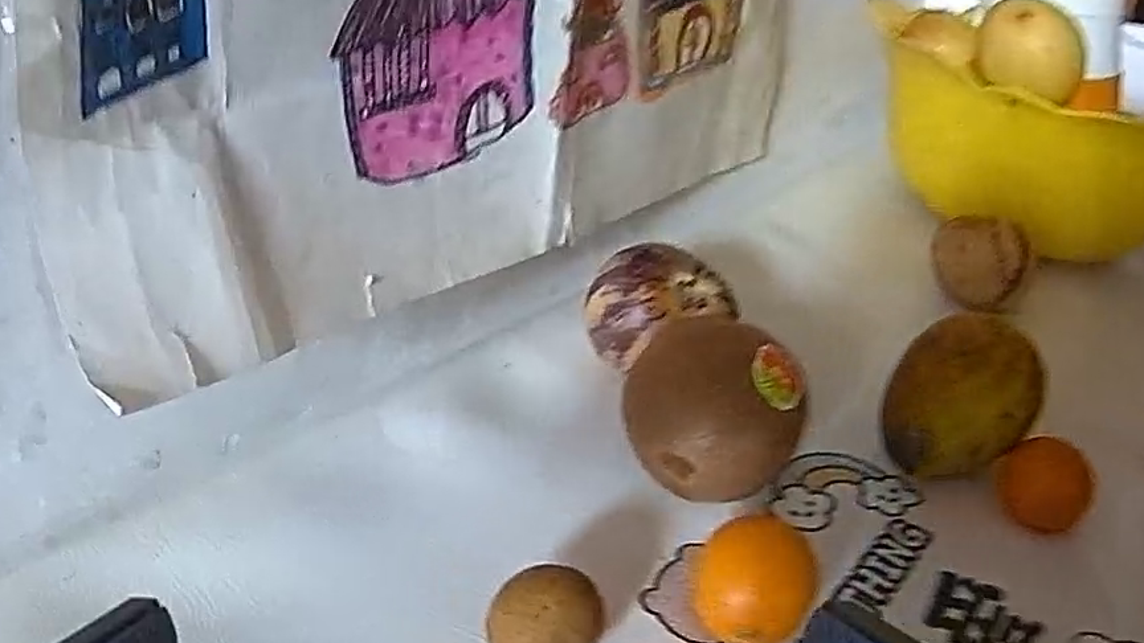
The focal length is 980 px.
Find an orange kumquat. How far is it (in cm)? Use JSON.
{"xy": [756, 580], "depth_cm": 23.9}
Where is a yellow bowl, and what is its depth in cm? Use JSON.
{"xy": [1036, 168], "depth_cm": 41.9}
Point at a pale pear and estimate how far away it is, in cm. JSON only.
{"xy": [1029, 46], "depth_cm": 38.0}
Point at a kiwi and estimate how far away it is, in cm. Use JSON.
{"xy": [713, 408], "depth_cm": 27.5}
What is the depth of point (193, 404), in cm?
28.4
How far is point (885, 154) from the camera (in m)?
0.571
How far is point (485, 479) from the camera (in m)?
0.302
